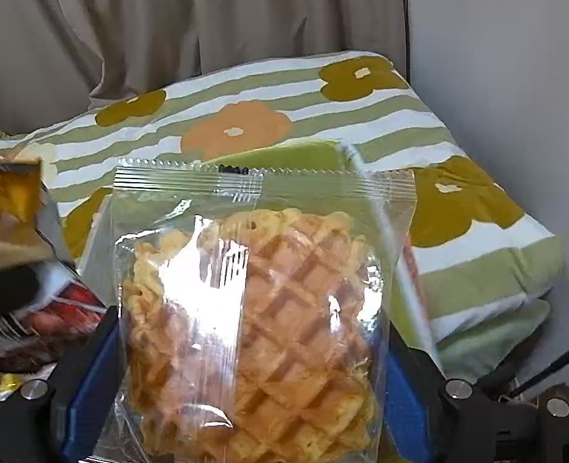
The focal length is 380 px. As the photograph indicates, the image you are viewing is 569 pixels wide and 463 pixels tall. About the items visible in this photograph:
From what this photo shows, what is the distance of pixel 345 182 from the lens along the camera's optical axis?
127 mm

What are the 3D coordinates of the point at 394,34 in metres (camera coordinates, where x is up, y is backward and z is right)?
(0.711, -1.197, 0.420)

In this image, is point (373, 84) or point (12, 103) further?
point (12, 103)

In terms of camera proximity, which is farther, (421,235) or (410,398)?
(421,235)

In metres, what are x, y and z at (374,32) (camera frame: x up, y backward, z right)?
(0.725, -1.222, 0.352)

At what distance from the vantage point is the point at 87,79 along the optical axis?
128.3 centimetres

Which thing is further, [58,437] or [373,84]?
[373,84]

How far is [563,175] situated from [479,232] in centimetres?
31.2

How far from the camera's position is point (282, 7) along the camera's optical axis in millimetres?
1189

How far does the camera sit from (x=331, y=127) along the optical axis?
2.910ft

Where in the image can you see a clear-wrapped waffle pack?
(255, 343)

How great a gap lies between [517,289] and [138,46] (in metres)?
1.359

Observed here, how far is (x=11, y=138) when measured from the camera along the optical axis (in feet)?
4.184

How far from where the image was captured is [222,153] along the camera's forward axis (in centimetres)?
90.2

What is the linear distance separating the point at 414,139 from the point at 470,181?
197 mm

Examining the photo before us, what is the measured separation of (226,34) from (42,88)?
0.816 metres

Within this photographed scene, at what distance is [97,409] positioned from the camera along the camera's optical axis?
7.5cm

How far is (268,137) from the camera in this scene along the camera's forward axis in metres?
0.916
